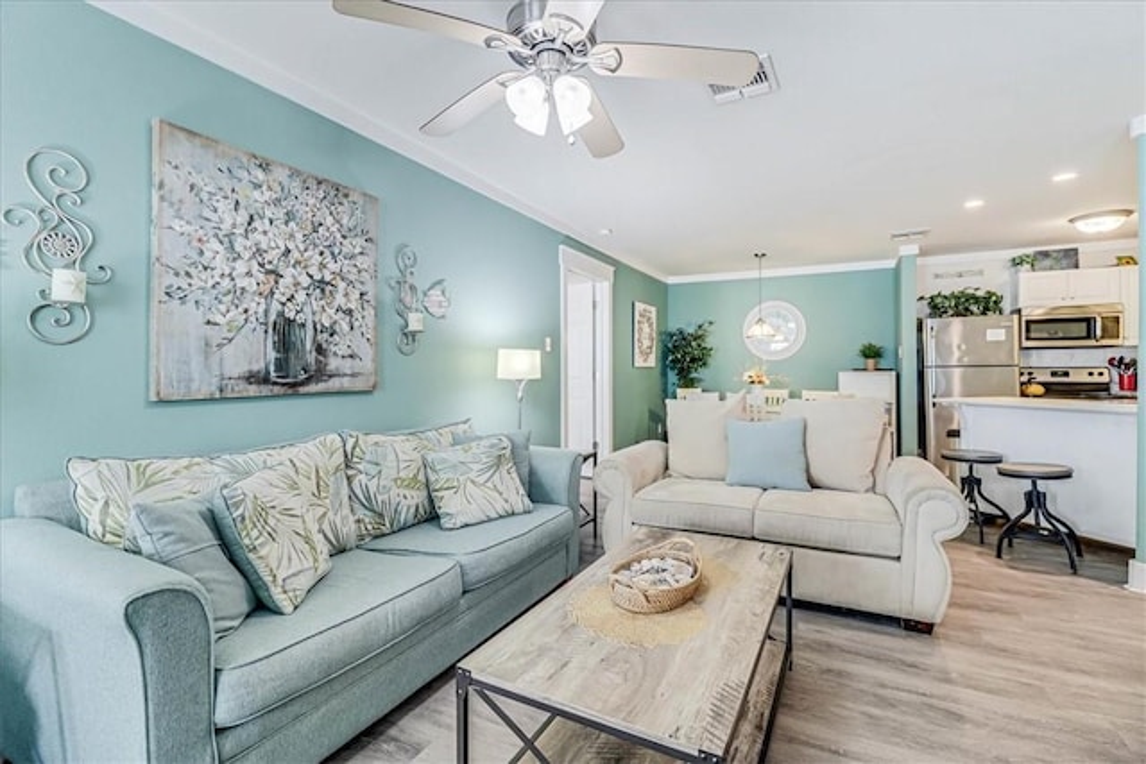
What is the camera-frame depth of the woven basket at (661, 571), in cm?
157.4
